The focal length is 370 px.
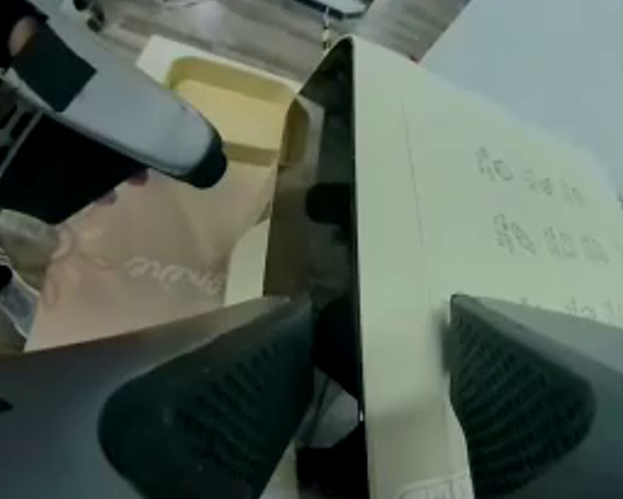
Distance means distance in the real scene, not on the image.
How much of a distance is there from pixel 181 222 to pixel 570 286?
1.147ft

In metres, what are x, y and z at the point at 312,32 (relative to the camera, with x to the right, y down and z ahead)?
(-0.029, -1.104, 1.683)

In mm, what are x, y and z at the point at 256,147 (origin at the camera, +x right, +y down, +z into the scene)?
(-65, -113, 412)

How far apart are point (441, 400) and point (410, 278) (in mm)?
39

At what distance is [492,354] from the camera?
90mm

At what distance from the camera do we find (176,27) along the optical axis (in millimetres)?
1375

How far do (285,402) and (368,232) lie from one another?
5.4cm

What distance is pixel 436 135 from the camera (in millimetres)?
131

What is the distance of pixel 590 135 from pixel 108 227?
2.070 feet

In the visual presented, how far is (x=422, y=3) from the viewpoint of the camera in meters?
2.34

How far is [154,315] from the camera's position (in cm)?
34.7

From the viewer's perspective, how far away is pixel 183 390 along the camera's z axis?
0.226ft

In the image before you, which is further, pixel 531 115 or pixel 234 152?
pixel 531 115

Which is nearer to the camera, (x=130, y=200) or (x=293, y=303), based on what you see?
(x=293, y=303)

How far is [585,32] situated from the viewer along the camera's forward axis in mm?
422

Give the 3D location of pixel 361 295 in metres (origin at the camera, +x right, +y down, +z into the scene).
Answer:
(0.014, 0.014, 0.112)

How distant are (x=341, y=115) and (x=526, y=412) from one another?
0.11 metres

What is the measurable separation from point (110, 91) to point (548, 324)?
14.9cm

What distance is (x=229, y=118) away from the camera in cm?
44.1

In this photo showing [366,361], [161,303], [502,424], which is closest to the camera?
[502,424]

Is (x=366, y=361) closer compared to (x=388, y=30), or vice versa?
(x=366, y=361)

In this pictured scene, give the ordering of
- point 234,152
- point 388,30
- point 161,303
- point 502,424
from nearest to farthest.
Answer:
1. point 502,424
2. point 161,303
3. point 234,152
4. point 388,30

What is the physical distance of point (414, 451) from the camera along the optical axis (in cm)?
10.4
